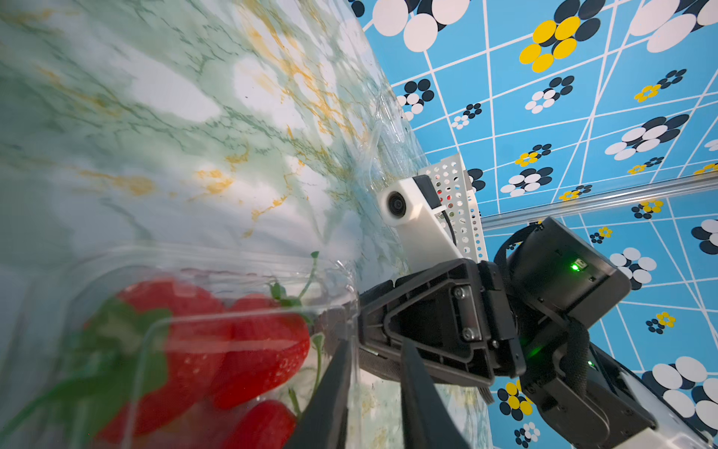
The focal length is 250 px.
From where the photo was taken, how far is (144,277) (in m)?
0.096

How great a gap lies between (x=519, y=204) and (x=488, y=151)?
1.010 feet

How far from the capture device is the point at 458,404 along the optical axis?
1.416ft

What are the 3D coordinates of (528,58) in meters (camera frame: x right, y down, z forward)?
(0.280, -0.254, 0.446)

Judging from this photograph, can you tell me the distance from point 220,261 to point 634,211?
105.6 centimetres

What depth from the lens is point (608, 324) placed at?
675mm

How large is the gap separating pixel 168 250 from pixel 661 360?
0.996 meters

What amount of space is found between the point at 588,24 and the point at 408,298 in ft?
1.726

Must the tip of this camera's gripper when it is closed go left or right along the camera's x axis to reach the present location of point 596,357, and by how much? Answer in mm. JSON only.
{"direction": "right", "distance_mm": 189}

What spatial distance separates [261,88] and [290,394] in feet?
0.579

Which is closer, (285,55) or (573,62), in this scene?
(285,55)

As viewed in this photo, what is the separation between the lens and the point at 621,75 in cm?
46.6

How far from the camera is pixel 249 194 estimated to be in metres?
0.144

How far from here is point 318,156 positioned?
8.25 inches

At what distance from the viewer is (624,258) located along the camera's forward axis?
71.2 centimetres

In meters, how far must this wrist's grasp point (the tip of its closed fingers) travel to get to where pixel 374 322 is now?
0.033

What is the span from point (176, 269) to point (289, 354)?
61 millimetres

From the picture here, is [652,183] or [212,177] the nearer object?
[212,177]

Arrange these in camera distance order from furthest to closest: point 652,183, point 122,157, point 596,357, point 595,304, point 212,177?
point 652,183 → point 596,357 → point 595,304 → point 212,177 → point 122,157

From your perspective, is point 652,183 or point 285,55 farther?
point 652,183

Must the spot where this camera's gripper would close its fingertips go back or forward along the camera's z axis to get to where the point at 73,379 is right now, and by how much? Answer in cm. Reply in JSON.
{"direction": "back", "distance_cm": 2.3}

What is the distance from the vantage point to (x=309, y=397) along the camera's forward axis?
0.153 metres

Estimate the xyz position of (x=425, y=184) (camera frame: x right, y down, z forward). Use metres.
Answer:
(0.045, -0.021, 0.209)

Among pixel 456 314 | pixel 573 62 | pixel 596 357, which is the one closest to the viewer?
pixel 456 314

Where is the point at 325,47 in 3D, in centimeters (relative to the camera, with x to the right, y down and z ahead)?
(-4.7, -15.6, 25.6)

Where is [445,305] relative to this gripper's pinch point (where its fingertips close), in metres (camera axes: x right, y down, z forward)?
(0.045, 0.002, 0.056)

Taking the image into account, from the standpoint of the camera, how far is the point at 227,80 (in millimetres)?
146
